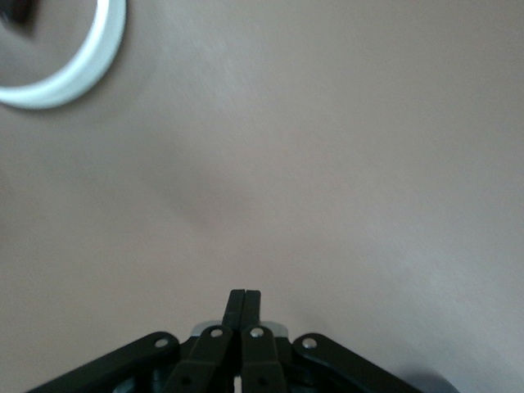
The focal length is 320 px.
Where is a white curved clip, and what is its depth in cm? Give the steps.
Position in the image: (86, 69)
Edges: (23, 107), (125, 16)
Size in pixels = sqrt((125 - 23)^2 + (107 - 16)^2) = 137 px
True size: about 11.5 cm
Depth = focal length * true size / size in pixels = 320 * 11.5 / 137 = 26.9 cm
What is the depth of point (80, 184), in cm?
26.8
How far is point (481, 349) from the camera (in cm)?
25.4
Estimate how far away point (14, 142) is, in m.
0.269
